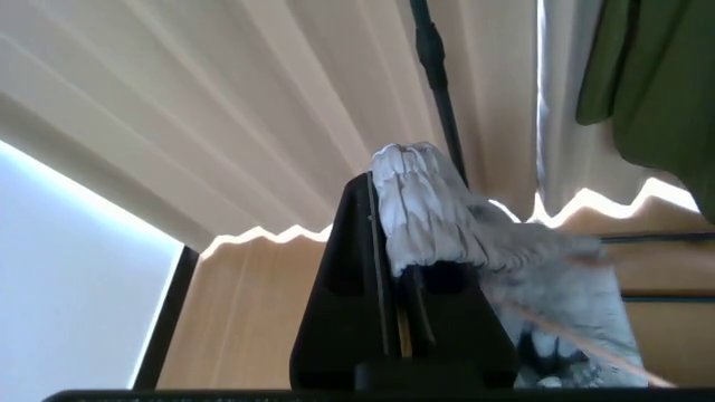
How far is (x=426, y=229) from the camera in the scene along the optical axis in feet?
0.280

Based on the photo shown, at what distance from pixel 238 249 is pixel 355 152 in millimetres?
923

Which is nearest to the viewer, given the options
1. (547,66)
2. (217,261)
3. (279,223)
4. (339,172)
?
(547,66)

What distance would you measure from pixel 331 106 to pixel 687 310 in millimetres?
963

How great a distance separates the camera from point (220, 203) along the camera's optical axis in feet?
4.099

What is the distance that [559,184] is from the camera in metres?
0.945

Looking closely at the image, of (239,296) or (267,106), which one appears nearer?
(267,106)

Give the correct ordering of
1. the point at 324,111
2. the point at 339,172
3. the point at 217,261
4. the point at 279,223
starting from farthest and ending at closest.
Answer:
the point at 217,261 → the point at 279,223 → the point at 339,172 → the point at 324,111

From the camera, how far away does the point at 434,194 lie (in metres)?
0.095

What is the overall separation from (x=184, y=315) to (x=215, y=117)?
3.680 ft

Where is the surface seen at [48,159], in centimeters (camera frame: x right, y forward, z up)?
(-84.6, 101.0, 11.3)

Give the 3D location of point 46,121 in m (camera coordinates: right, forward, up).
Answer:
(-0.753, 0.893, 0.194)

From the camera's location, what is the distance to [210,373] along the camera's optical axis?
146.6 cm

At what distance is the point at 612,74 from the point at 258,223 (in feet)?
3.761

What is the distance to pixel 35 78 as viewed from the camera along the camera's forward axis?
2.604 ft

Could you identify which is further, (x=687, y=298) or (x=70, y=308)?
(x=70, y=308)

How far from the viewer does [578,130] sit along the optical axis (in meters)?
0.783

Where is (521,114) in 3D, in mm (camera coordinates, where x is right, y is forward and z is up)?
(354, 765, 180)

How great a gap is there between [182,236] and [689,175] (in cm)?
151.8

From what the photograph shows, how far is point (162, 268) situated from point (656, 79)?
1789mm

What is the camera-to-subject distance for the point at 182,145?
3.241 ft

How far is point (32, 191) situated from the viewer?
123.6 cm

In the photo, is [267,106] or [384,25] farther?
[267,106]
